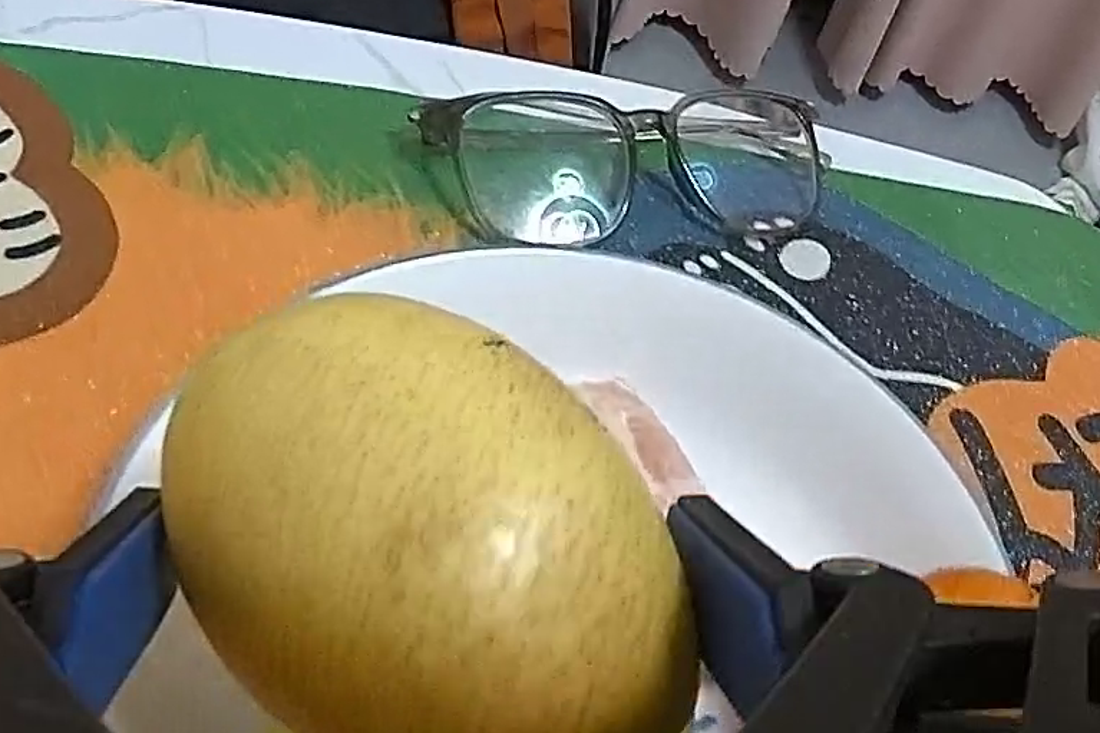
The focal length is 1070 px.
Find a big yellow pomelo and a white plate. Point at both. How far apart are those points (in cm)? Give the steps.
Big yellow pomelo: pixel (425, 560), depth ≈ 10.9 cm
White plate: pixel (799, 443), depth ≈ 24.9 cm
Gap across the image ≈ 9.3 cm
Depth gap = 24.9 − 10.9 = 14.0 cm
Straight-line distance = √(gap across the image² + depth gap²) = √(9.3² + 14.0²) = 16.8 cm
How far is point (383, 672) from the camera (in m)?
0.107
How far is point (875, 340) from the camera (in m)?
0.312
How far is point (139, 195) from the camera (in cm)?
30.9
